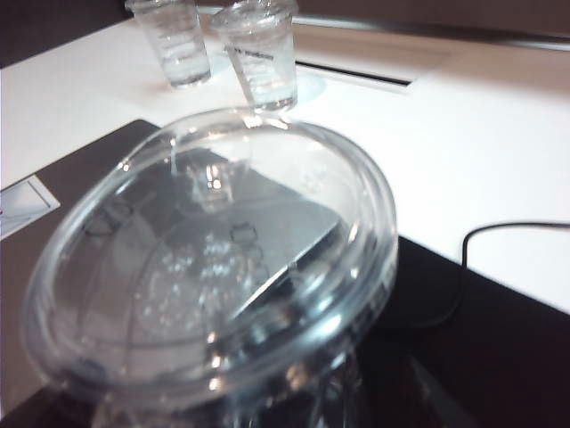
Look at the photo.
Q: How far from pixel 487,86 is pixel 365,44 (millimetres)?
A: They're about 222 mm apart.
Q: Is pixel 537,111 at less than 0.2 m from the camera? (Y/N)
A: N.
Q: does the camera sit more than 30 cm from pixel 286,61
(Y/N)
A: Y.
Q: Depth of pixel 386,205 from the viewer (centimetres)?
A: Roughly 31.1 cm.
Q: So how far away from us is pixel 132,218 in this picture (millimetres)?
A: It's roughly 306 mm from the lens.
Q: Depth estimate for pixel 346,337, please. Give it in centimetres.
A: Around 22.3 cm.
